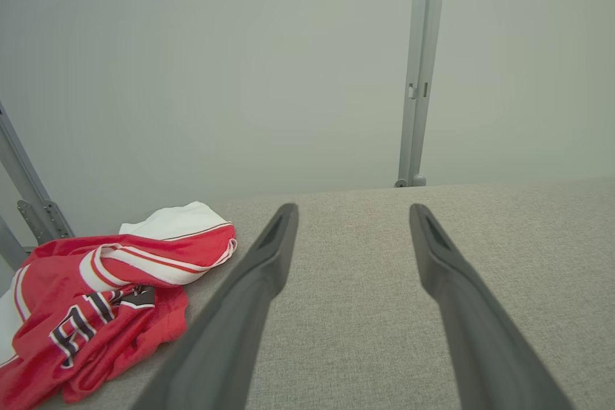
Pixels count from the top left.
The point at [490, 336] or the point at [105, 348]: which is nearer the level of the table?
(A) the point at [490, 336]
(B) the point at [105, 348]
B

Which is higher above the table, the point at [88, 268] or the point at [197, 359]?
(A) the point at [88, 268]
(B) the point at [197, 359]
B

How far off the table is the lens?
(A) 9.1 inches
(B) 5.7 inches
A

